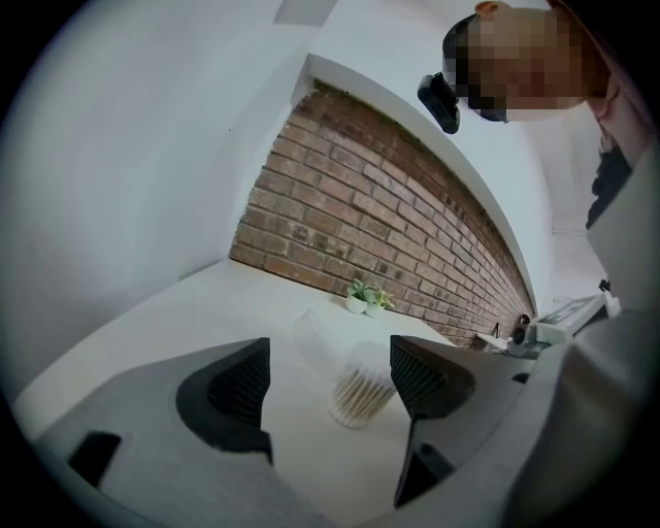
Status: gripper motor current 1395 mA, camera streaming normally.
How far away from the viewer does the lid near (312, 332) sit?
Roughly 263 mm

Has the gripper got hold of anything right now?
It doesn't look like it; the jaws are open, with a clear container of thin white sticks between them.

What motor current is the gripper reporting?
1395 mA

Give me the direct distance from the lid near (312, 332) to the surface at (453, 172).
Roughly 842 mm

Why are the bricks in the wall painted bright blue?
They aren't blue; they're reddish brown.

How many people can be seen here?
Just one

Depth estimate for the surface at (453, 172), please.
Roughly 537 mm

